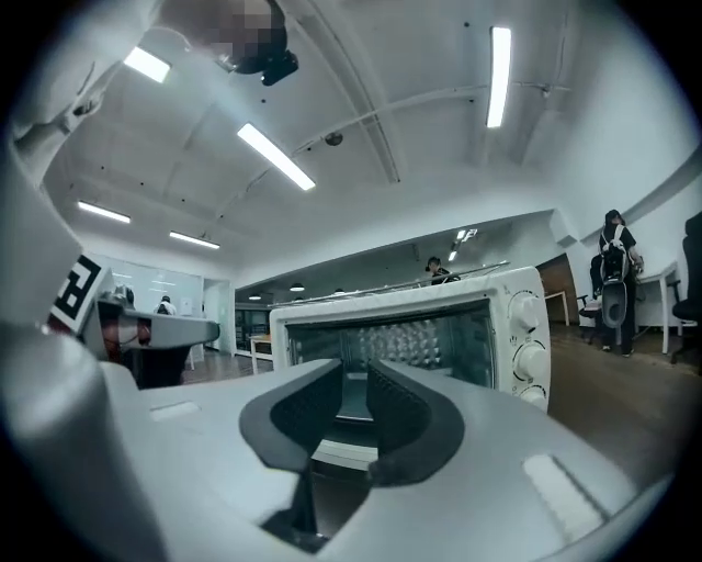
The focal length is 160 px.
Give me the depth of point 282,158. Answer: 162.6 centimeters
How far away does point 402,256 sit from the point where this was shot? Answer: 429.8 centimeters
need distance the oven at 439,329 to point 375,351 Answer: 18.4 centimeters
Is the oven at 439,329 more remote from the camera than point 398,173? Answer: no
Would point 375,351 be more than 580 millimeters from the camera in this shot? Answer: no
